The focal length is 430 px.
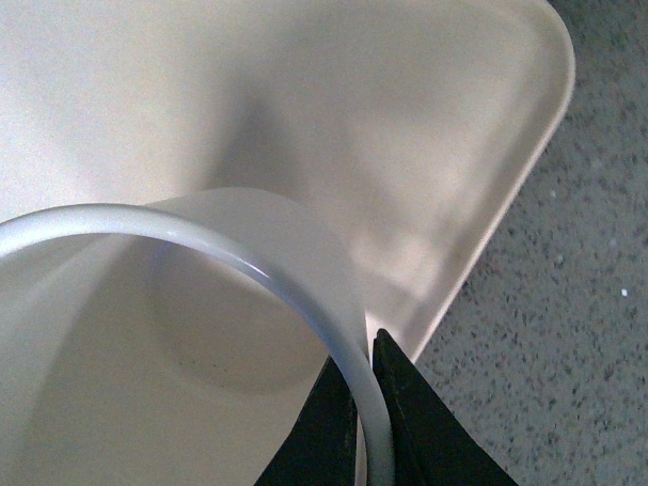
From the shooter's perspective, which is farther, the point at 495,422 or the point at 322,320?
the point at 495,422

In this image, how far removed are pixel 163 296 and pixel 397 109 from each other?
12.1 centimetres

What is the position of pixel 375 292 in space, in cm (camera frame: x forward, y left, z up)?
(18.4, -2.2, -2.1)

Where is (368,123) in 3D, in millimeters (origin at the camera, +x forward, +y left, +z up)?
(178, -19, 50)

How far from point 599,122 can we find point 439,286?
93 mm

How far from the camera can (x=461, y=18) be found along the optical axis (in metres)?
0.171

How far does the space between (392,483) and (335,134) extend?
13.8cm

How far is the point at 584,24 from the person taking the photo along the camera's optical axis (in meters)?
0.167

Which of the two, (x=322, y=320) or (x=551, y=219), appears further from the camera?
(x=551, y=219)

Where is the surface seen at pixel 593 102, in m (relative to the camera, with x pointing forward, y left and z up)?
(0.171, -0.110, 0.057)

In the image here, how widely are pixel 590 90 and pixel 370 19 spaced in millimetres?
94

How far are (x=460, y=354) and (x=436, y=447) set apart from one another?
0.129 meters

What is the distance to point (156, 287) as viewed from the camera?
0.542 feet

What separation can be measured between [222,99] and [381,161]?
72 millimetres

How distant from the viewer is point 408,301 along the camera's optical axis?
18.3cm

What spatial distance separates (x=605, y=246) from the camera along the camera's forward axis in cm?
17.5

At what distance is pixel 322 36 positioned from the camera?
0.577 feet

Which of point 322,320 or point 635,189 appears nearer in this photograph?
point 322,320

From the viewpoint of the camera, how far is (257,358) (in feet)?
0.566

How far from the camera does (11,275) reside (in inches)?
3.30

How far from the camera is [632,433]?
18.2 centimetres
